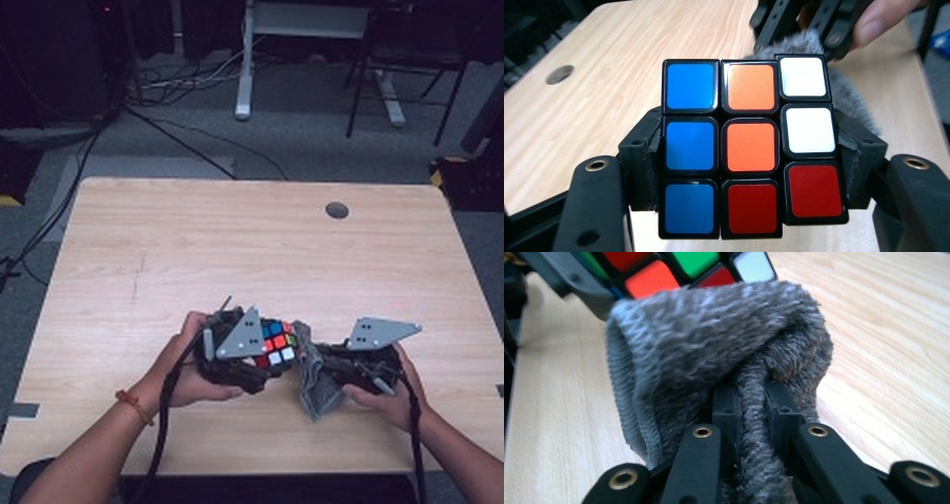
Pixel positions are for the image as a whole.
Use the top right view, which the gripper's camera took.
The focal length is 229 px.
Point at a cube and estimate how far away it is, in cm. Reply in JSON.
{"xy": [749, 147], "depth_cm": 8.1}
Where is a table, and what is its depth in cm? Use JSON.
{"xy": [608, 68], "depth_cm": 36.8}
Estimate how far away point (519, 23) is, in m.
1.605
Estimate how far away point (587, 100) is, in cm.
32.9
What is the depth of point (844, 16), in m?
0.135
